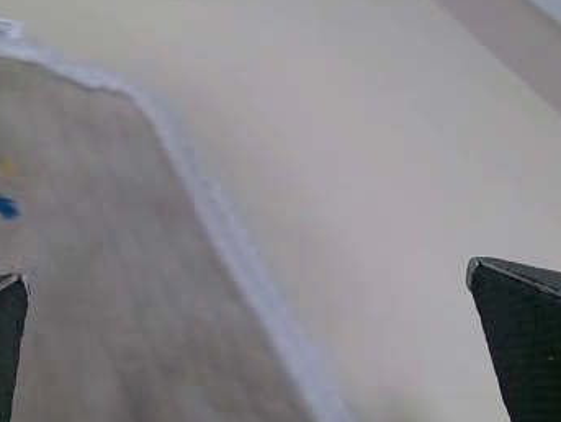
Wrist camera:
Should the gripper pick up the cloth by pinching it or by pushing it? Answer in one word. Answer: Pinching
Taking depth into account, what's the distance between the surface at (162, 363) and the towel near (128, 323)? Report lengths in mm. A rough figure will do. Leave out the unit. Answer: 17
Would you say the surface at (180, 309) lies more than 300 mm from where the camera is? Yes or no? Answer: No
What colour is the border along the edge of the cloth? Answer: Pale lavender-white
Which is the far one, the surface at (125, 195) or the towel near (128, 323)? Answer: surface at (125, 195)
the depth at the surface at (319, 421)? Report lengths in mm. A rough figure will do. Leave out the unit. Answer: 173
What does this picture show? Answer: A blurry close view of a greyish-brown cloth with a pale edge lying on a light surface, with the dark tips of a gripper at both sides.
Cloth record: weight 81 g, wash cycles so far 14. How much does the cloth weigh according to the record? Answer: The cloth weighs 81 g.
